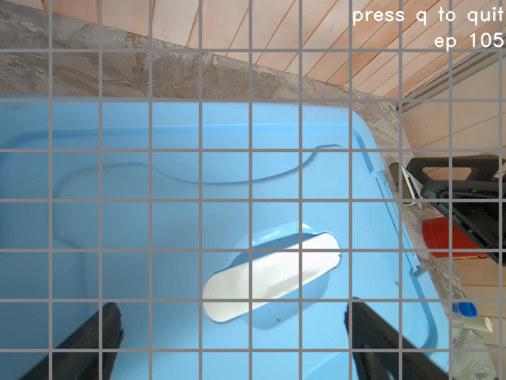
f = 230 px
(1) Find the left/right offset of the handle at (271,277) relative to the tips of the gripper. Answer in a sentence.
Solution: The left/right displacement of the handle at (271,277) relative to the tool tip is 27 mm right.
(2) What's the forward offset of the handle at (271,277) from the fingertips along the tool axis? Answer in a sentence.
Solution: The fingertips would come level with the handle at (271,277) after a forward move of 44 mm.
